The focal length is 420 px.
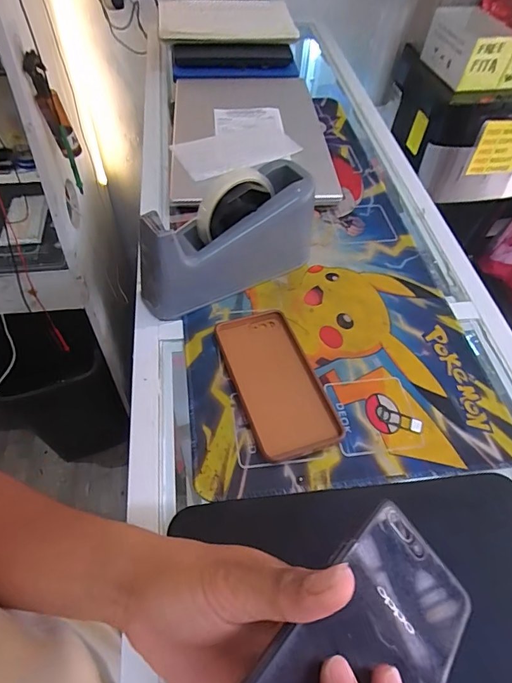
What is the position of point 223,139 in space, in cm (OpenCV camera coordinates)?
(-4.8, -29.6, 62.6)

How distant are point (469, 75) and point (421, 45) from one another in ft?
0.596

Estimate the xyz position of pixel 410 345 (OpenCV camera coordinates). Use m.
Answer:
(0.162, 0.004, 0.444)

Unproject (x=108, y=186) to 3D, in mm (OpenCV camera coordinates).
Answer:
(-427, -445, 1214)

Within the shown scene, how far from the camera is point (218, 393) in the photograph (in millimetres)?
395

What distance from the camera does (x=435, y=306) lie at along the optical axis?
0.483m

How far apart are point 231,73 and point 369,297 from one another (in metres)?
0.548

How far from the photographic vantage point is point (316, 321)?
454mm

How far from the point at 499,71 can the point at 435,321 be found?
0.705 m

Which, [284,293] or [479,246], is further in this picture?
[479,246]

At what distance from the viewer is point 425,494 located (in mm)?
349

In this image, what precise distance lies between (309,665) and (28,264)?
91.3 centimetres

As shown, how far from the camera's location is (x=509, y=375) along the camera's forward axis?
0.438m

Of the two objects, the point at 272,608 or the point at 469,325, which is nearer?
the point at 272,608

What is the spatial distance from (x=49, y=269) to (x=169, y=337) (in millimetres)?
572

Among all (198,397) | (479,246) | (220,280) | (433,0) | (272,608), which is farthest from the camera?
(479,246)

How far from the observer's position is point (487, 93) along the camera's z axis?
894 mm

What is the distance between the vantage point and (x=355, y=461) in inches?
14.40

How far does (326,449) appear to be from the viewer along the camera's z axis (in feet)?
1.215

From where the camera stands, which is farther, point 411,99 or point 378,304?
point 411,99

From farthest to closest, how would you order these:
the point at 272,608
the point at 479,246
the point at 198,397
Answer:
the point at 479,246, the point at 198,397, the point at 272,608

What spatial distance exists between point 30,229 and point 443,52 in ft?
3.070

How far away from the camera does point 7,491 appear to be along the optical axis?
301 millimetres
